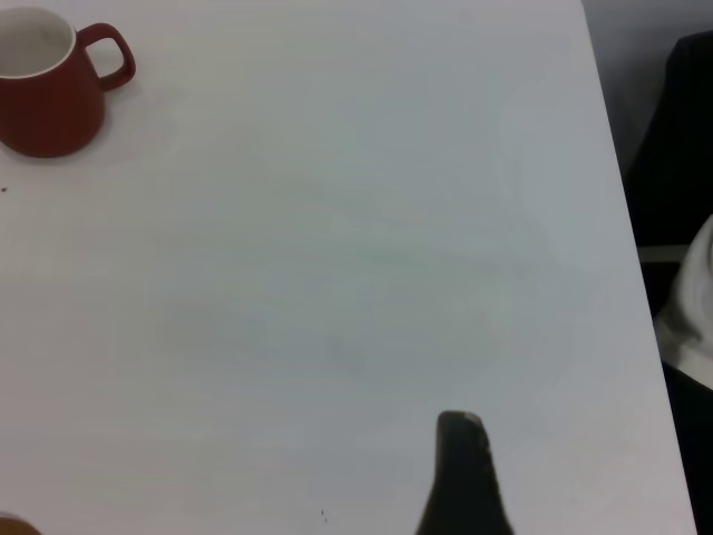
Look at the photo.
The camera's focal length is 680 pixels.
**Tell me the distance between the camera and the red cup near (49, 94).**
50.0 cm

**Measure the red cup near (49, 94) to the spot at (417, 309), straight line.**
31.5 cm

**what depth is the spot at (91, 328) at**
49.2 cm

**Depth estimate for the spot at (452, 402), please.**
48.6 cm

